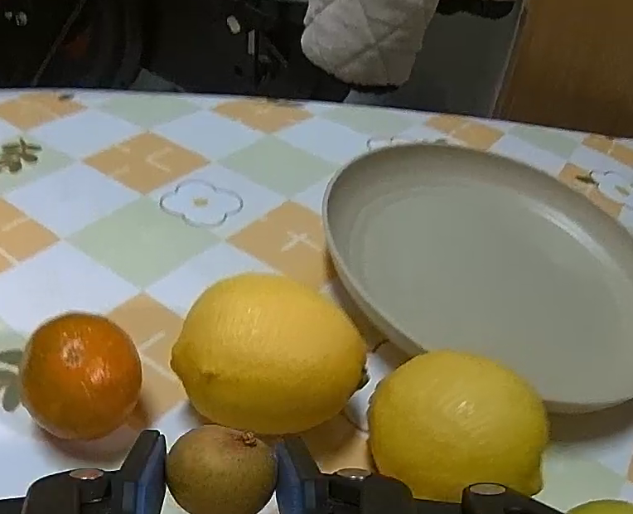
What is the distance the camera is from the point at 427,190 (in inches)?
14.18

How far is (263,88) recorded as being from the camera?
107.8 centimetres

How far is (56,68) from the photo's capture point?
3.833 ft

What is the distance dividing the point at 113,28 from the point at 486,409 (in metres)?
1.117

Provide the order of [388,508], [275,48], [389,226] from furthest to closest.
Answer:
[275,48], [389,226], [388,508]

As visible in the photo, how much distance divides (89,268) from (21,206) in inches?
2.60

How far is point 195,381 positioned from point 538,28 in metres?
0.605

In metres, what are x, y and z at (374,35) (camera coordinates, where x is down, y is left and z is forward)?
(-0.290, -0.082, 0.778)

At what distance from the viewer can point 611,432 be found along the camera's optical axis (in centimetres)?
25.2

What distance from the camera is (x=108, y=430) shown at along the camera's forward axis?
0.194 metres

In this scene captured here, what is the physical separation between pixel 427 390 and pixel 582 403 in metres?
0.083

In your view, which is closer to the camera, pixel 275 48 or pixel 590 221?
pixel 590 221

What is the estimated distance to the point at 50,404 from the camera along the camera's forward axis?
181mm

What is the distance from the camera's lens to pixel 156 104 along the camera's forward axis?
0.416 m

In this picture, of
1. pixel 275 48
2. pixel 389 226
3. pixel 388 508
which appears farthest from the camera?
pixel 275 48

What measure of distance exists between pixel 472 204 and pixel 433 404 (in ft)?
0.657

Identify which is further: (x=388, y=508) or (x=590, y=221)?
(x=590, y=221)

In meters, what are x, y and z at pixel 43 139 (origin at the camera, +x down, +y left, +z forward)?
(-0.076, 0.169, 0.357)

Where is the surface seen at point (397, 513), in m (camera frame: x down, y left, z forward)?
(0.040, -0.014, 0.092)

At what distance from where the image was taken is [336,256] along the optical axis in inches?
10.49

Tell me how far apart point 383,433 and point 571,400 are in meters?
0.087

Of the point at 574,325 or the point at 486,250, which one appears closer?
the point at 574,325

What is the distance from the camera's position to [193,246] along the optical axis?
0.298 metres
